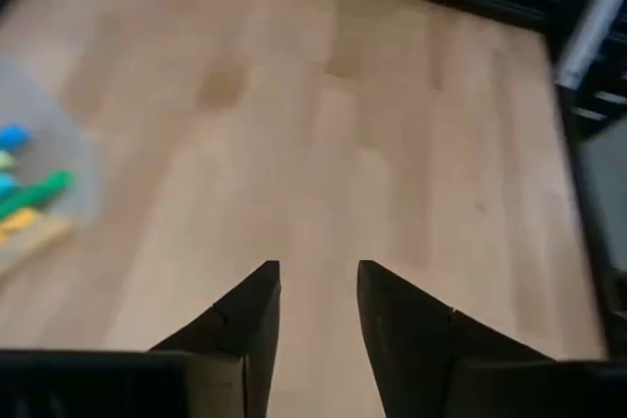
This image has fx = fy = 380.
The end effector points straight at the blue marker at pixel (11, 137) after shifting 0.258m left and 0.002m up.
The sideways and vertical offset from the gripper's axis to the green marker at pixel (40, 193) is 0.219m left and 0.042m down.
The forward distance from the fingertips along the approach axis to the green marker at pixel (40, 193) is 0.221m.
